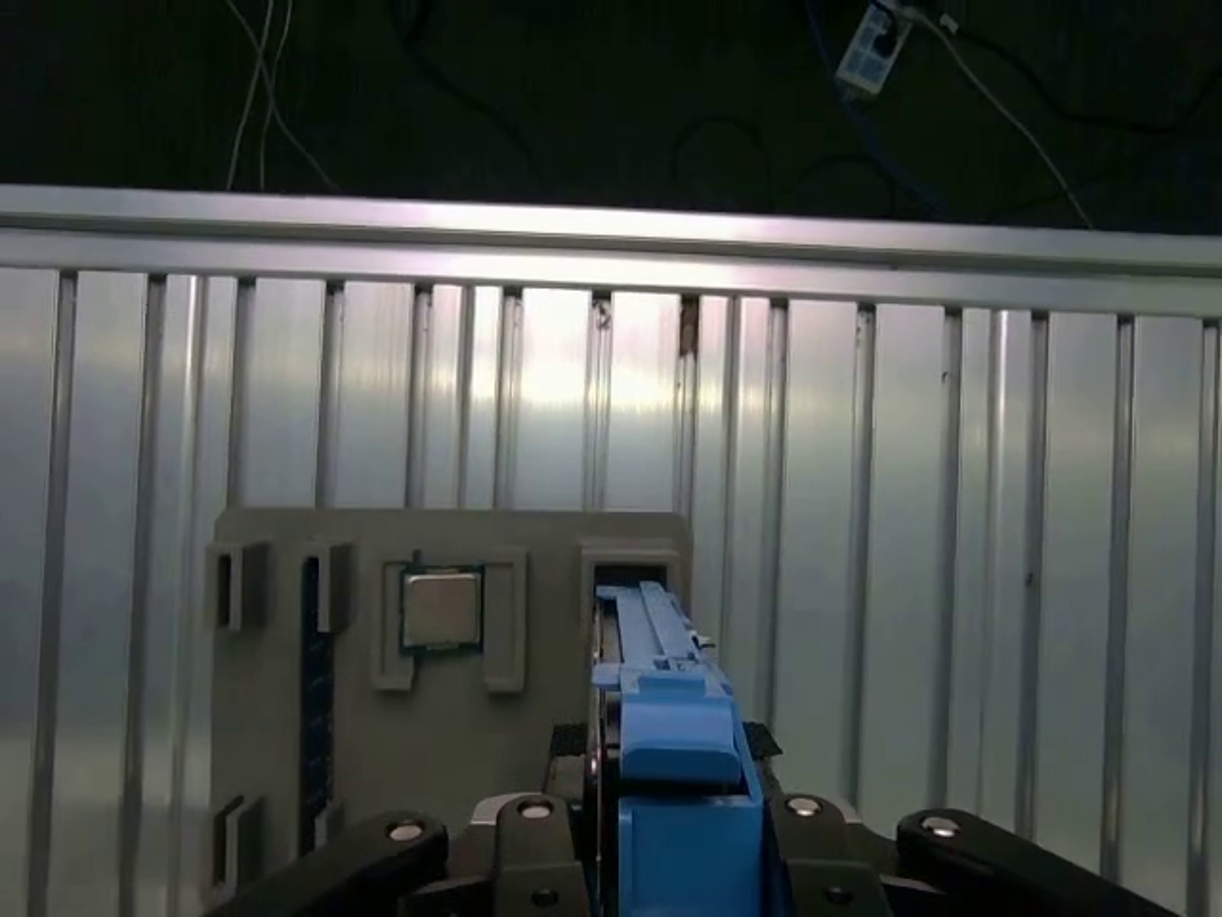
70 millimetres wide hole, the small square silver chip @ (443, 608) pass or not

yes

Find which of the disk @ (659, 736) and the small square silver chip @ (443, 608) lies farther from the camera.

the small square silver chip

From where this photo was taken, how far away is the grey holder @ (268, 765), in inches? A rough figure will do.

about 13 inches

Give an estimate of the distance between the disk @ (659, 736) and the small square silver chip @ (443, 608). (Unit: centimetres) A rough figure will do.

about 21 centimetres

